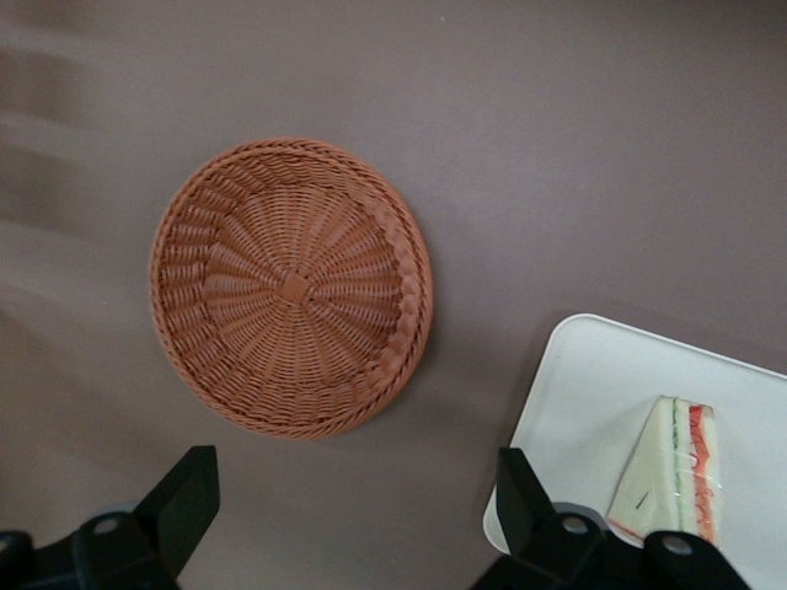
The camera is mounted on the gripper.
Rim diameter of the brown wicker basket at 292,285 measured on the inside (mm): 274 mm
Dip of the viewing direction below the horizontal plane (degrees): 78 degrees
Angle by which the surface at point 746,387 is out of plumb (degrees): 90 degrees
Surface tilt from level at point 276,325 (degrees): 1 degree
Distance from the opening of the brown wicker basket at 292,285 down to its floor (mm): 44 mm
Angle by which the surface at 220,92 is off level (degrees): 0 degrees
